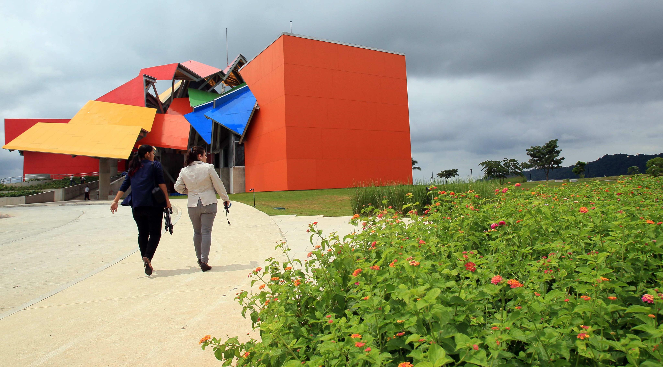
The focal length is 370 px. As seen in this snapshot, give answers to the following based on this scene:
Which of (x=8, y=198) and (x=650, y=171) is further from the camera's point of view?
(x=8, y=198)

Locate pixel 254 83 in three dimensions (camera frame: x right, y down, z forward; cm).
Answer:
(-646, -839, 3100)

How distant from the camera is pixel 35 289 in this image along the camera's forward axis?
14.7 feet

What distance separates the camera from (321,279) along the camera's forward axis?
2.27m

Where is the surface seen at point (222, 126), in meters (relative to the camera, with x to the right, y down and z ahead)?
(-9.71, -5.09, 32.94)

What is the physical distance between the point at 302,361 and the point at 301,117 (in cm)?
2546

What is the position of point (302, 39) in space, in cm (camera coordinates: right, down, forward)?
(-212, -1042, 2681)

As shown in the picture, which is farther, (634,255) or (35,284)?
(35,284)

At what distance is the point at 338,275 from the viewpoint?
2.29 m

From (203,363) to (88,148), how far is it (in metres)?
30.0

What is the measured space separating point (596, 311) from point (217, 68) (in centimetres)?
4046

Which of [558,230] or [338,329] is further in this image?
[558,230]

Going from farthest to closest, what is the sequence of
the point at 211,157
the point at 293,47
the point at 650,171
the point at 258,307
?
the point at 211,157 → the point at 293,47 → the point at 650,171 → the point at 258,307

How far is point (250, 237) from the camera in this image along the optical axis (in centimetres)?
737

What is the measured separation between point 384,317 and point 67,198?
38.3m

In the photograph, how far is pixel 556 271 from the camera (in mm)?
2125

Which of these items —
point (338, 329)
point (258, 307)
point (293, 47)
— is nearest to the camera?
point (338, 329)

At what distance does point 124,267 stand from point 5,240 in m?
5.92

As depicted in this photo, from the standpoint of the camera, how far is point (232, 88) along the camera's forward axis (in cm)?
3531

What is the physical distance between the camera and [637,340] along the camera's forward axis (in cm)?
134

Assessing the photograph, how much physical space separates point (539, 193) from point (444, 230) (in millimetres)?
2474

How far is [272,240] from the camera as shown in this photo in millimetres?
6859

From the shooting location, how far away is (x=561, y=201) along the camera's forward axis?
14.7 feet
